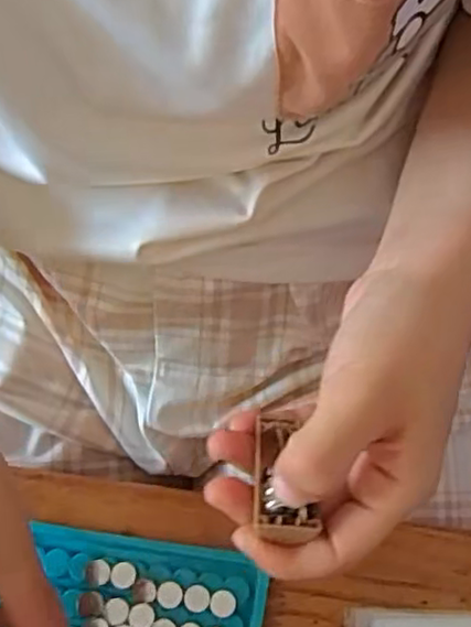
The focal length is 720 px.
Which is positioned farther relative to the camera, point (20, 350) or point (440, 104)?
point (20, 350)

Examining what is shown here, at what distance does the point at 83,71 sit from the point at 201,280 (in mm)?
106

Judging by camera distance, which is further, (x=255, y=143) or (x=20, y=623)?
(x=255, y=143)

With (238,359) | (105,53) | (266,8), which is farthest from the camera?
(238,359)

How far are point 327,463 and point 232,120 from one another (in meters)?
0.152

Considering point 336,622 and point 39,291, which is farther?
point 39,291

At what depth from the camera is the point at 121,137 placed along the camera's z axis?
0.302 meters

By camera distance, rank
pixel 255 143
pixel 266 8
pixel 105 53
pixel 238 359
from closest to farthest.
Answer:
1. pixel 266 8
2. pixel 105 53
3. pixel 255 143
4. pixel 238 359

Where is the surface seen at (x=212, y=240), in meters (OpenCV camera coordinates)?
(-0.009, -0.029, 0.308)

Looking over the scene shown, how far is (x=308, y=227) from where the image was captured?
336 mm

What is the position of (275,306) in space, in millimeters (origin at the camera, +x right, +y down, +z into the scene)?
(20, -2, 350)

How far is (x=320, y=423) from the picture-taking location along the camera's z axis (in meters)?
0.217

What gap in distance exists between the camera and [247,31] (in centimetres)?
22.6

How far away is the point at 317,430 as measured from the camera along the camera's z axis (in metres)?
0.216

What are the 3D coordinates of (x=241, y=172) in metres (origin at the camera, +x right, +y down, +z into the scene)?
(0.003, -0.057, 0.310)

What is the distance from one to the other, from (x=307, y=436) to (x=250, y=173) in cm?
13.2

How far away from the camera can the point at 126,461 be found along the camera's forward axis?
1.276ft

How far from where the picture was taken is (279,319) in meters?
0.356

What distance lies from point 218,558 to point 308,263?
0.459 feet

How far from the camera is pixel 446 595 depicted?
0.305m

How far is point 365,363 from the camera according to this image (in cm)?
22.0

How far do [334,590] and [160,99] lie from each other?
0.701 feet

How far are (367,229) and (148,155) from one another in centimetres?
10.2
